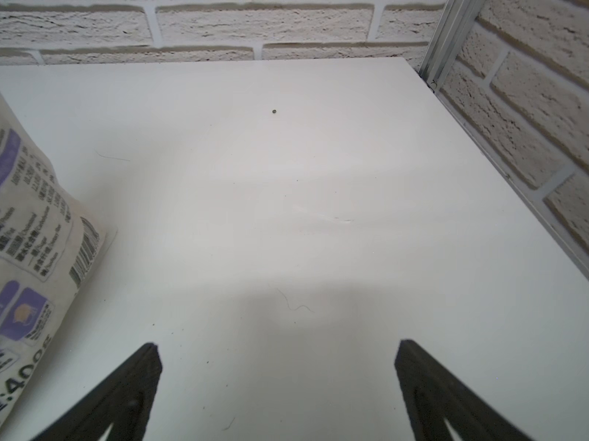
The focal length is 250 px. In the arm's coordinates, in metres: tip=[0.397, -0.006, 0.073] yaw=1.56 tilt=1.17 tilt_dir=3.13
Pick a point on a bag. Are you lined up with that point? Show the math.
Bag: pixel (20, 239)
Spot straight below the gripper: (282, 385)
Gap right in the image: about -0.122 m
Gap up in the image: about 0.044 m
Image right, in the arm's axes = (cos(yaw), sin(yaw)) = (cos(1.56), sin(1.56)) = (0.011, 1.000)
Image up, in the arm's axes = (-sin(yaw), cos(yaw)) = (-1.000, 0.011)
Move = gap right * image right + gap up * image up = -0.122 * (0.011, 1.000) + 0.044 * (-1.000, 0.011) = (-0.045, -0.122) m
Target = tip + move = (0.397, -0.006) + (-0.045, -0.122) = (0.352, -0.128) m
Distance to move = sqrt((-0.045)^2 + (-0.122)^2) = 0.130 m
Lined up (within 0.02 m)? 0.130 >= 0.02, so no
